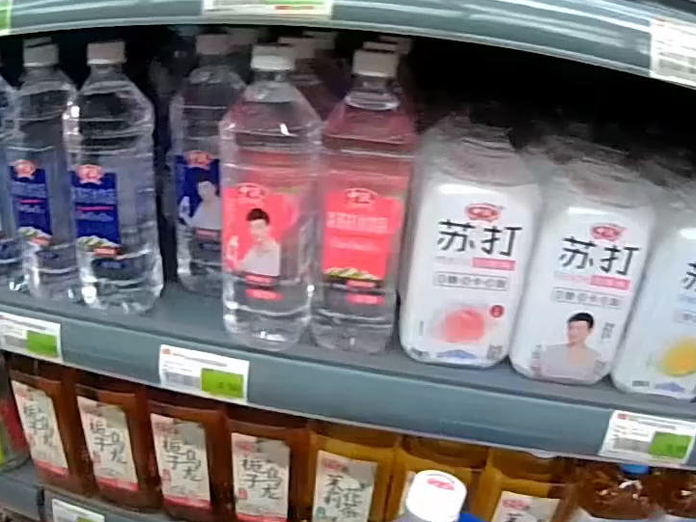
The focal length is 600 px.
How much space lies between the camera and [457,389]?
0.449m

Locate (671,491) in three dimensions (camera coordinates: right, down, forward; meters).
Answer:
(0.332, 0.229, 0.507)

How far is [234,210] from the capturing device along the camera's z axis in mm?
428

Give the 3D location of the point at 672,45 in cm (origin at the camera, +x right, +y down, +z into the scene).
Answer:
(19.0, -13.2, 29.7)

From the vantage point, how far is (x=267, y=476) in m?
0.571

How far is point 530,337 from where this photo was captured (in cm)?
44.7

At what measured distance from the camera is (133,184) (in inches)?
18.28

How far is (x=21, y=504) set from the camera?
0.658m

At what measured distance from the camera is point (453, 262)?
426 millimetres

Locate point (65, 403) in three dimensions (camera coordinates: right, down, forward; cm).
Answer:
(-30.7, 14.9, 57.8)

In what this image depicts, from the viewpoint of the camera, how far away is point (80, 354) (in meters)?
0.497

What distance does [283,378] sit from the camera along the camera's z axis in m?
0.464
